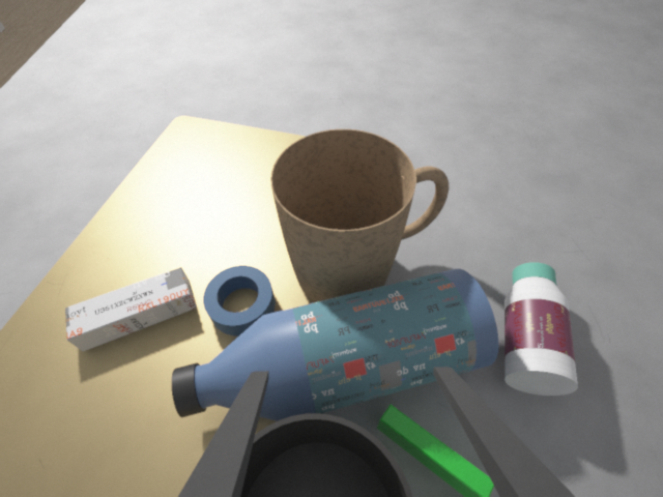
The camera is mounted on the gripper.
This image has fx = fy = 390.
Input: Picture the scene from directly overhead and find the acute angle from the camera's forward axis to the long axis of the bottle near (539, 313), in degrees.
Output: 15
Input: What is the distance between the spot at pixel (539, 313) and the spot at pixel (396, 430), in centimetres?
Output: 12.4
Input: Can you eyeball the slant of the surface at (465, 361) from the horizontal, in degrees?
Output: 70
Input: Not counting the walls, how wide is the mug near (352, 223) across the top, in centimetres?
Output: 9.0
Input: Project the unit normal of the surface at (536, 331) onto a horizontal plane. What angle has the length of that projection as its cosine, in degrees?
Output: 66
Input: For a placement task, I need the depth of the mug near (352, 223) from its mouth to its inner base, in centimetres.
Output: 10.2
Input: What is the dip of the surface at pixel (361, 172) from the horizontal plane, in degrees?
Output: 88
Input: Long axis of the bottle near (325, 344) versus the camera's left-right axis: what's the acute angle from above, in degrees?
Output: 15
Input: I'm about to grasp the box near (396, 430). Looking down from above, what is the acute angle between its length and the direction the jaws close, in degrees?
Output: 39
